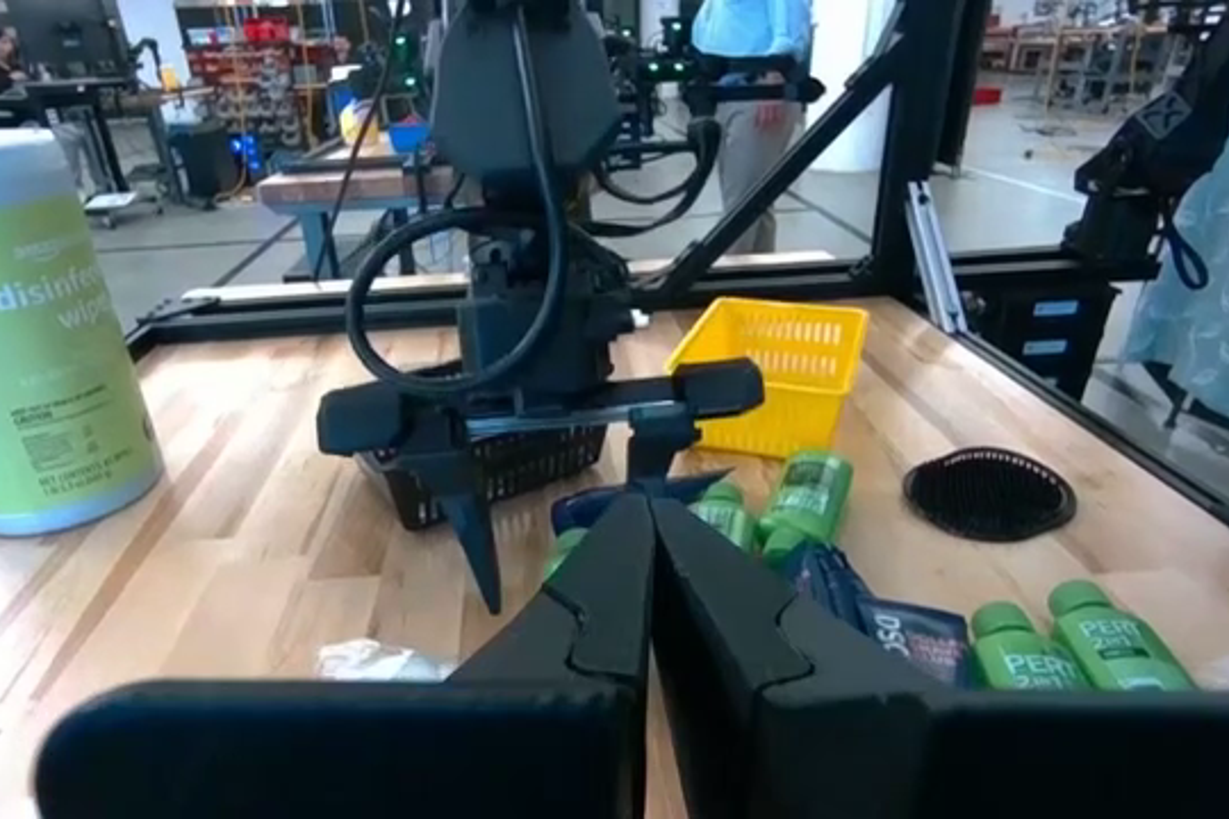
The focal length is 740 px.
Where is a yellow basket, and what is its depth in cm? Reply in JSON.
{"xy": [799, 340], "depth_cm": 55.8}
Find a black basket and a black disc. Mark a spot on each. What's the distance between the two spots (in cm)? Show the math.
Black basket: pixel (526, 458), depth ≈ 43.6 cm
Black disc: pixel (986, 492), depth ≈ 41.6 cm
Gap across the image ≈ 26.3 cm
Depth gap = 43.6 − 41.6 = 2.0 cm
Straight-line distance = √(gap across the image² + depth gap²) = √(26.3² + 2.0²) = 26.4 cm
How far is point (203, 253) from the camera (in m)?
3.89
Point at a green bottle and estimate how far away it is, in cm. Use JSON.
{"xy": [1123, 656], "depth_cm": 27.7}
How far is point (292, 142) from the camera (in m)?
4.87
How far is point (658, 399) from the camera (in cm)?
31.5
